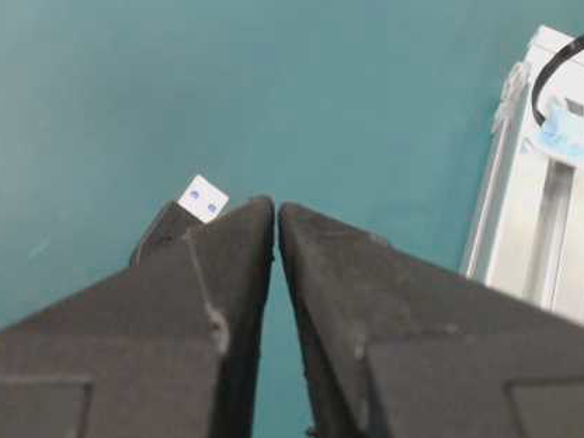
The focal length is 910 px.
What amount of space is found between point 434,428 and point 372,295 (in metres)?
0.026

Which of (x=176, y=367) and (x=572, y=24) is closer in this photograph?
(x=176, y=367)

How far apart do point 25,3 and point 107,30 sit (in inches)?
1.10

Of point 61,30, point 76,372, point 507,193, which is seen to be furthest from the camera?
point 61,30

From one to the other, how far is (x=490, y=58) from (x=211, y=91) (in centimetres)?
10.8

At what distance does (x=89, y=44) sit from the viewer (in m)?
0.292

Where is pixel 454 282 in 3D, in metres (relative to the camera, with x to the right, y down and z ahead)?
(0.017, 0.007, 0.098)

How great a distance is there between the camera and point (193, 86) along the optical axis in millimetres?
291

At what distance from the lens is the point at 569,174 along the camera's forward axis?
0.906 feet

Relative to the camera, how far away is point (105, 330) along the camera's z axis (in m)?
0.081

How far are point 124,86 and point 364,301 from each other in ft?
0.677

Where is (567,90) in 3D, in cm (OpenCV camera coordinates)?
(8.9, -4.2, 29.7)

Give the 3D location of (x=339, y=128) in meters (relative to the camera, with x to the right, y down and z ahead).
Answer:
(0.015, -0.029, 0.296)

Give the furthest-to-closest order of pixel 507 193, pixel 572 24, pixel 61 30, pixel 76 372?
1. pixel 572 24
2. pixel 61 30
3. pixel 507 193
4. pixel 76 372

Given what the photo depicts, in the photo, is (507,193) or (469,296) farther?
(507,193)

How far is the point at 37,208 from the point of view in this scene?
25.2cm

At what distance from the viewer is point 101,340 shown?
7.8 cm

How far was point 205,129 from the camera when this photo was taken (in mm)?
282

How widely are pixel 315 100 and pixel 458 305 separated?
216mm

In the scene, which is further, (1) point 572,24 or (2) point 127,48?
(1) point 572,24

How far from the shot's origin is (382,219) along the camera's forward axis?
0.914 ft

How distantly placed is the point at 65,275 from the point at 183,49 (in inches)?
3.75

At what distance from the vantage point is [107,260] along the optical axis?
248 mm
